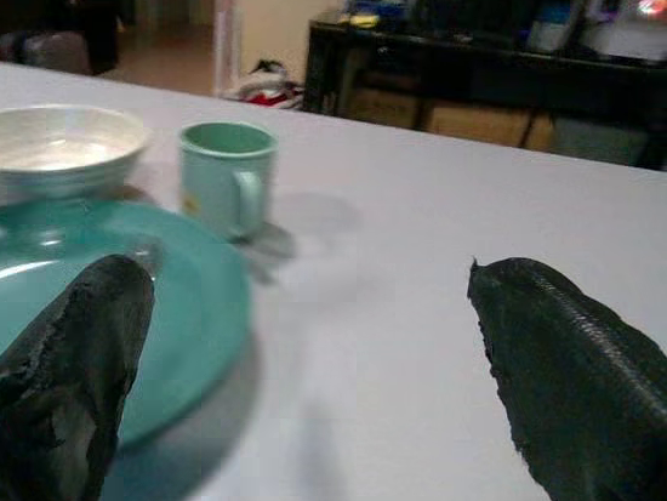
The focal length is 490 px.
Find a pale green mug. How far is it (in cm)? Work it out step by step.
Position in the image: (229, 178)
Edges: (180, 181), (271, 181)
Apparent span = 271 - 180 = 91 px
Real span ≈ 7.0 cm
Depth = focal length * real span / apparent span = 490 * 7.0 / 91 = 37.7 cm
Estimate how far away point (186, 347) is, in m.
0.266
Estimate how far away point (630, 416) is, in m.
0.061
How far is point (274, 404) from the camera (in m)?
0.259
